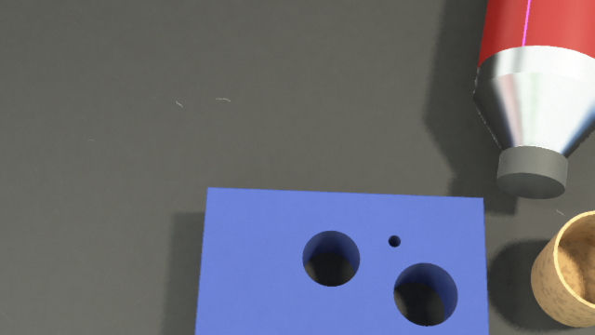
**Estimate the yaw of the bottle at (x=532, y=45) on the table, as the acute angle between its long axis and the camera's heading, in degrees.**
12 degrees

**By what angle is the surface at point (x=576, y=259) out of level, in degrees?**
0 degrees

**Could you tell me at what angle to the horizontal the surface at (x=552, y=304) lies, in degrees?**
88 degrees

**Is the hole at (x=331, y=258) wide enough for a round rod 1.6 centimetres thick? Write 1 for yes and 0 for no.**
1

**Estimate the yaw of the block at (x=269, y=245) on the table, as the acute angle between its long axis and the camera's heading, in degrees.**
88 degrees

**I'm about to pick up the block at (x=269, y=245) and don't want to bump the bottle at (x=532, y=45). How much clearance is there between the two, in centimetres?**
1.3 centimetres

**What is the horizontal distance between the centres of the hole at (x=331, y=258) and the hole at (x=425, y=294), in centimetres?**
4.3 centimetres

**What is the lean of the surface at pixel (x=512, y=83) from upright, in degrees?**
40 degrees

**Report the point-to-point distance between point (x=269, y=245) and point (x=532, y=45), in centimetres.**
14.6 centimetres

